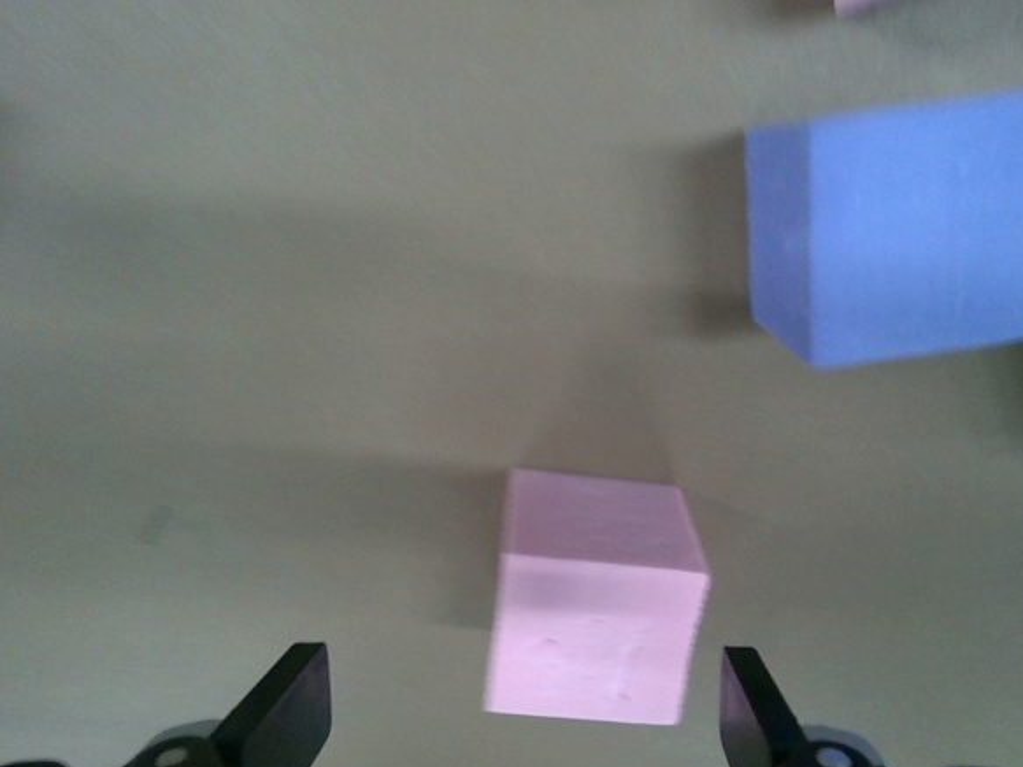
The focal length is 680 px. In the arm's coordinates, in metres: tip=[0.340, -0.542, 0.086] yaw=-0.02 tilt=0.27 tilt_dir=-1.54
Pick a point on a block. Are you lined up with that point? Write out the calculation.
Block: pixel (602, 566)
Where the gripper would land: (529, 600)
Offset right in the picture ≈ 0.022 m
Offset up in the picture ≈ 0.012 m
Picture right, in the arm's axes = (cos(yaw), sin(yaw)) = (cos(-0.02), sin(-0.02)) = (1.000, -0.020)
Picture up, in the arm's axes = (-sin(yaw), cos(yaw)) = (0.020, 1.000)
Move = offset right × picture right + offset up × picture up = 0.022 × (1.000, -0.020) + 0.012 × (0.020, 1.000) = (0.022, 0.012) m
Goal = tip + move = (0.340, -0.542) + (0.022, 0.012) = (0.362, -0.530) m
Length of the move = √(0.022² + 0.012²) = 0.025 m
Lined up (within 0.02 m)? 0.025 ≥ 0.02, so no
